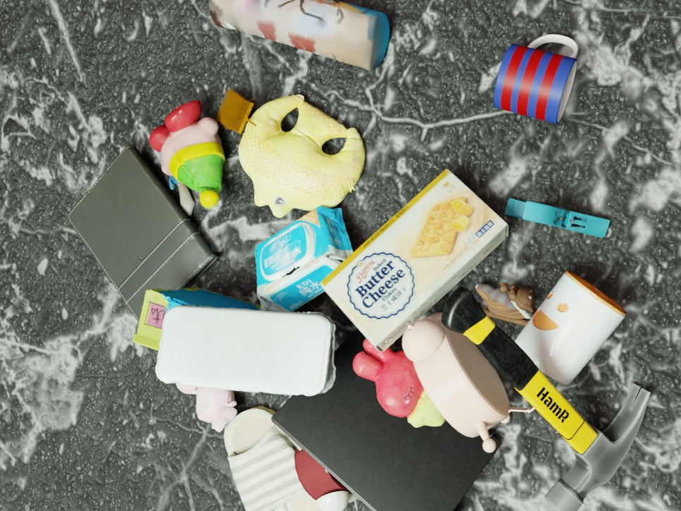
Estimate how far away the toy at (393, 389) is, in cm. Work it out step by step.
Opposite edges: (364, 340), (433, 427)
Actual size across the view ≈ 13.3 cm
Size in pixels = sqrt((433 - 364)^2 + (427 - 340)^2) = 111 px
Focal length ≈ 650 px
Distance = focal length * actual size / size in pixels = 650 * 13.3 / 111 = 77.9 cm
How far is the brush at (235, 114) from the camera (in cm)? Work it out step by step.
Opposite edges: (240, 94), (226, 129)
Actual size across the view ≈ 4.8 cm
Size in pixels = sqrt((240 - 226)^2 + (129 - 94)^2) = 38 px
Distance = focal length * actual size / size in pixels = 650 * 4.8 / 38 = 82.1 cm
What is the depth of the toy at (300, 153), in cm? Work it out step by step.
Opposite edges: (238, 154), (365, 154)
Actual size across the view ≈ 16.5 cm
Size in pixels = 365 - 238 = 127 px
Distance = focal length * actual size / size in pixels = 650 * 16.5 / 127 = 84.4 cm
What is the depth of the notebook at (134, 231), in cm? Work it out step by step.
Opposite edges: (102, 174), (185, 286)
Actual size across the view ≈ 19.9 cm
Size in pixels = sqrt((185 - 102)^2 + (286 - 174)^2) = 139 px
Distance = focal length * actual size / size in pixels = 650 * 19.9 / 139 = 93.1 cm
